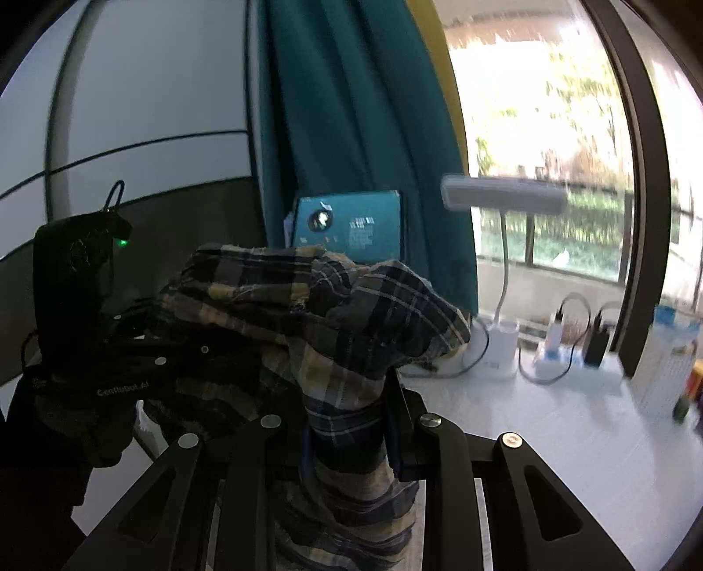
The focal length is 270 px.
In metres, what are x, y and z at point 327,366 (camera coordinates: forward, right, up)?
(0.080, -0.007, -0.020)

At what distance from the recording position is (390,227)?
521 millimetres

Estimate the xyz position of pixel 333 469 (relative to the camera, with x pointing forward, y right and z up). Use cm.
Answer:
(8.1, -0.6, -5.9)

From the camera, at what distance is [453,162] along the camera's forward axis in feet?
1.252

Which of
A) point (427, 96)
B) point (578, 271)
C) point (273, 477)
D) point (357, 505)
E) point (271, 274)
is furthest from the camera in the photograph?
point (578, 271)

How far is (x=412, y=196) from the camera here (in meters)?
0.522

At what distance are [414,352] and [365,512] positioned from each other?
6.8 cm

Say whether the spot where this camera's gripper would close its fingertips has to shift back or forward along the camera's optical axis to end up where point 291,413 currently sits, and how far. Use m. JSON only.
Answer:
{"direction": "back", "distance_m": 0.047}

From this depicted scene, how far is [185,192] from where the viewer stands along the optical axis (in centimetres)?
49.5

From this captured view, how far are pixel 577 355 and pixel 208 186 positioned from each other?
849mm

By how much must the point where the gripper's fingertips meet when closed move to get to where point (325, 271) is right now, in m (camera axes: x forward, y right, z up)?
(-0.019, -0.011, 0.048)

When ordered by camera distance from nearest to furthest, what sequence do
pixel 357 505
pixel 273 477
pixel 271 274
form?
1. pixel 273 477
2. pixel 357 505
3. pixel 271 274

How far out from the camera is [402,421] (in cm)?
7.9

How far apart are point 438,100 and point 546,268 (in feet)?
5.609

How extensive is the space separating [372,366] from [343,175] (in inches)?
24.86

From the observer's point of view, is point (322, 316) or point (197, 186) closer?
point (322, 316)

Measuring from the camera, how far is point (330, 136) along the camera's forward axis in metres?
0.580

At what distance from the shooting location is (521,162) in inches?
49.29

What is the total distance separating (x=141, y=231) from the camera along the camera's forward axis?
435 mm

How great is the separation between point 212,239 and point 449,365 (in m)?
0.578

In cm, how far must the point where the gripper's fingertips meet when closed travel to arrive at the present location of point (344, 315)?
5.5

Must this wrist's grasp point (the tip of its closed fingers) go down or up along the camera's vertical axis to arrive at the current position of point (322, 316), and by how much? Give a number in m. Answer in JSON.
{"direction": "up", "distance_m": 0.031}

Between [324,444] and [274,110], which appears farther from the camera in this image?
[274,110]

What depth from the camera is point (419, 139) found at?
422mm

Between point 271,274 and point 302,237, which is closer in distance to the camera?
point 271,274

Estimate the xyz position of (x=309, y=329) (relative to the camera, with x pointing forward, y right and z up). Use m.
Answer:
(0.088, -0.013, -0.010)

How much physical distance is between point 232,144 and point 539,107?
5.467 ft
